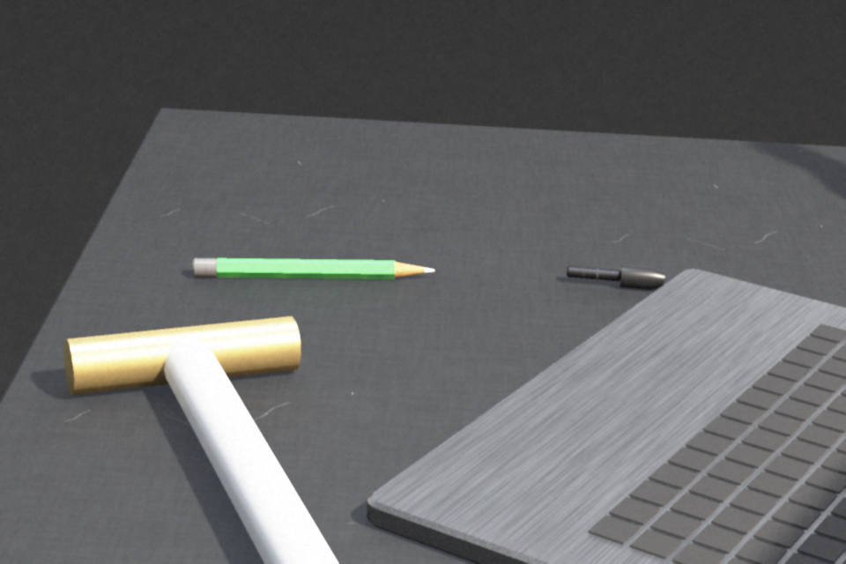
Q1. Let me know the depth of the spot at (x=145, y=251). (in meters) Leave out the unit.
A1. 1.067

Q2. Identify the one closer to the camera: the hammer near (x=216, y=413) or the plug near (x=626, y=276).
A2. hammer

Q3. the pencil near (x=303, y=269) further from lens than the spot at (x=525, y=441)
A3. Yes

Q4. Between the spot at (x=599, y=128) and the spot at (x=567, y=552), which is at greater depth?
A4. spot at (x=599, y=128)

